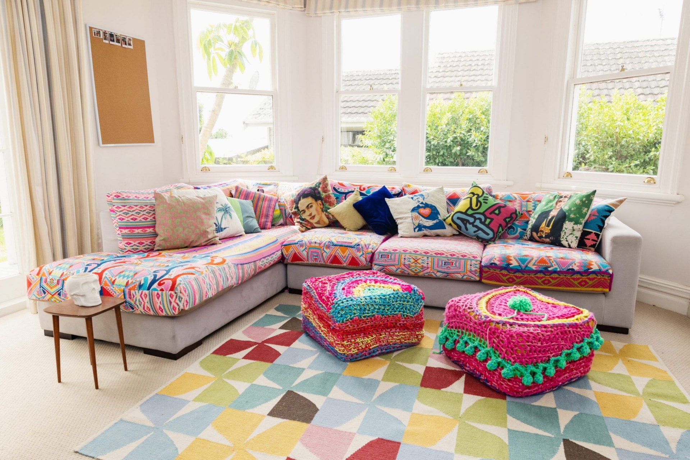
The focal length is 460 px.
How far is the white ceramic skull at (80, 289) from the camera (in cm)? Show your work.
Endpoints: (64, 288), (100, 288)
Physical size ≈ 17.6 cm
Apparent size = 100 − 64 = 36 px
Depth = focal length × physical size ÷ apparent size = 460 × 17.6 ÷ 36 = 224.9 cm
